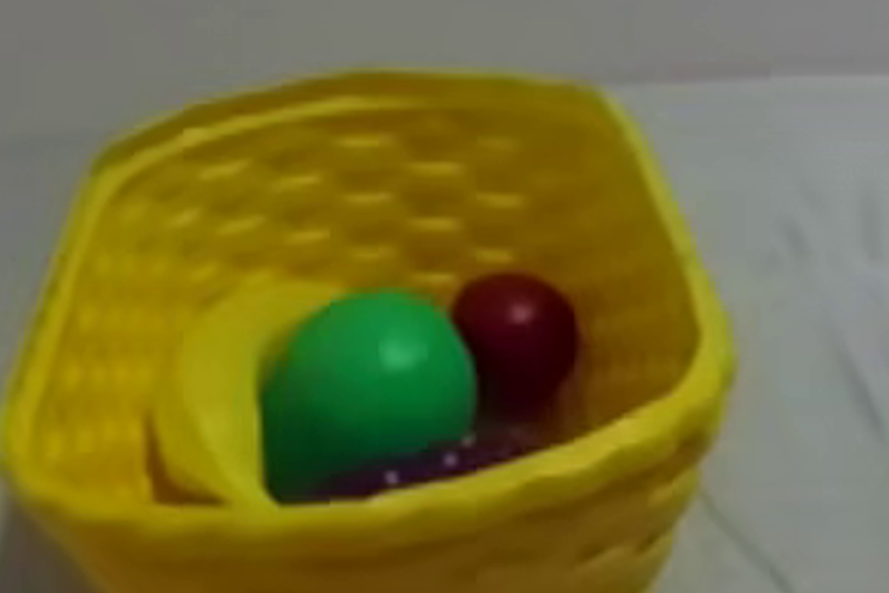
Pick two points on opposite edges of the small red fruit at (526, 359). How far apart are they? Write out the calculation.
Physical size: about 5.2 cm
Opposite edges: (503, 274), (543, 418)
Size in the image = sqrt((543 - 503)^2 + (418 - 274)^2) = 149 px
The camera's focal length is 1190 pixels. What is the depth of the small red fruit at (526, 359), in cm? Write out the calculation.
Distance = focal length * physical size / size in the image = 1190 * 5.2 / 149 = 41.5 cm
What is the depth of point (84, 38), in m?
0.63
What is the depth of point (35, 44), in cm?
63.1
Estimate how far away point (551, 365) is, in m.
0.40
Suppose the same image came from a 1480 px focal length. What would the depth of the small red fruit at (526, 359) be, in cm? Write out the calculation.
Distance = focal length * physical size / size in the image = 1480 * 5.2 / 149 = 51.7 cm
